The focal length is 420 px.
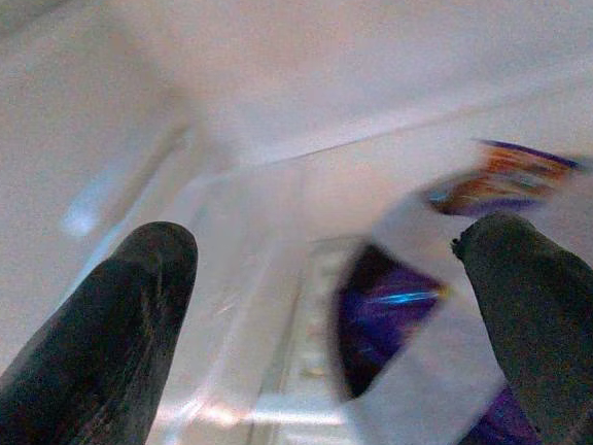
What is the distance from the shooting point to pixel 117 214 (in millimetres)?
296

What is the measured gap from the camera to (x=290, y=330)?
422 mm

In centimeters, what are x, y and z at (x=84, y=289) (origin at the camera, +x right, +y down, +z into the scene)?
(-3.5, 1.1, 7.0)

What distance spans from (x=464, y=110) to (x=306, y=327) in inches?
9.69

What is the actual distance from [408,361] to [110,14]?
1.030 feet

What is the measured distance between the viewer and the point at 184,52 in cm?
33.2

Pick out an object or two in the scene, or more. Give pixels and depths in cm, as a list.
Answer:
- blurred purple-and-white packet (409, 323): 16.2 cm

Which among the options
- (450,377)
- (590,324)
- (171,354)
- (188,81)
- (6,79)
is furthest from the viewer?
(188,81)

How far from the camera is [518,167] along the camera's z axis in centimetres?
19.2

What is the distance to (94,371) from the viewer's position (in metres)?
0.060

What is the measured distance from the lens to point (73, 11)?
0.289 m

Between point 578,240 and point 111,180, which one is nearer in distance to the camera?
point 578,240

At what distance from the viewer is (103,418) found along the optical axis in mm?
62

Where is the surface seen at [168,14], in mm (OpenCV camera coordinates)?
(-98, -158, 314)

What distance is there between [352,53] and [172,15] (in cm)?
14.0

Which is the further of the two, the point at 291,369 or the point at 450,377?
the point at 291,369

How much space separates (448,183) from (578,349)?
0.153 metres

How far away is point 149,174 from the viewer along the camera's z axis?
32.6 cm
